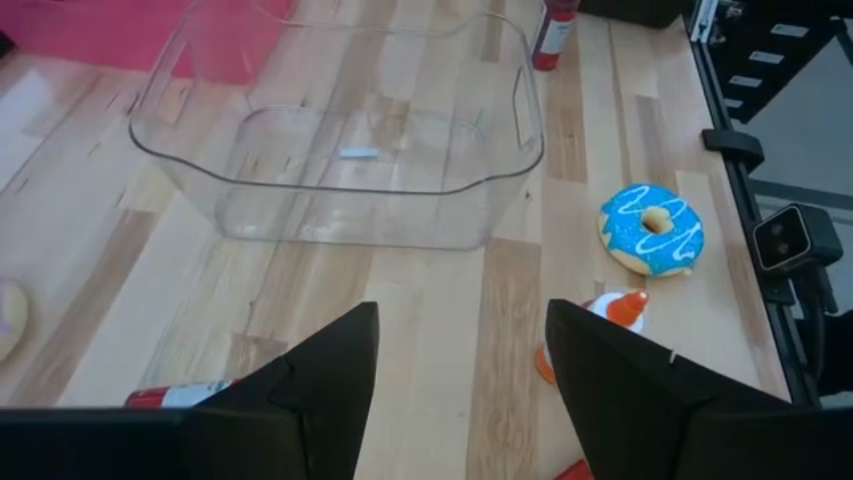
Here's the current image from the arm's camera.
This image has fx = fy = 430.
Prompt: What forward advance puts the fingertips level with the donut located at 649,224? I need it in m.
Response: 0.250

Prompt: The donut located at 649,224 right of the gripper?
Response: yep

